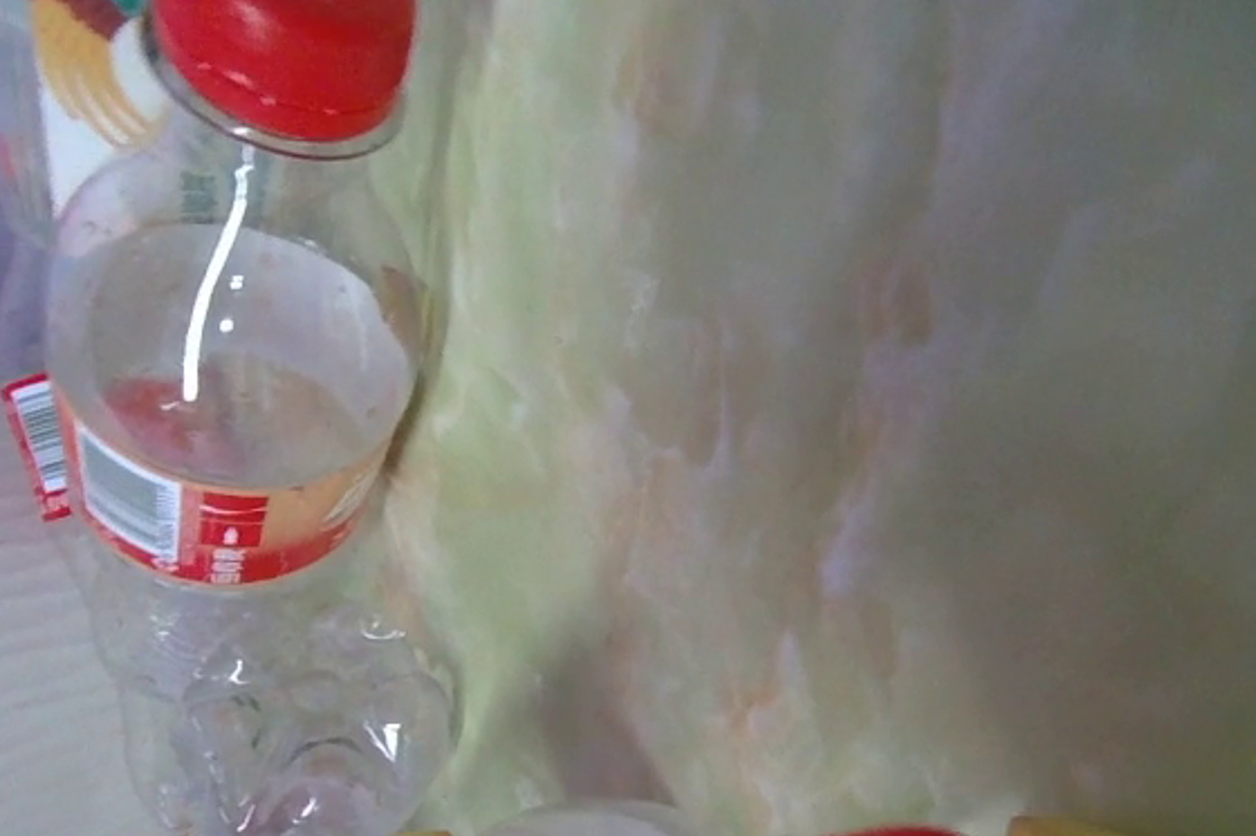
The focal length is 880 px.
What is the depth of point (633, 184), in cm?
11.8
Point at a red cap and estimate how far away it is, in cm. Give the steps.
Pixel: (308, 66)
Opposite edges: (173, 64), (407, 64)
Apparent size = 407 - 173 = 234 px
True size: about 2.7 cm
Depth = focal length * true size / apparent size = 880 * 2.7 / 234 = 10.2 cm
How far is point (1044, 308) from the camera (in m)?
0.079
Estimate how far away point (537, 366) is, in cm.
14.9
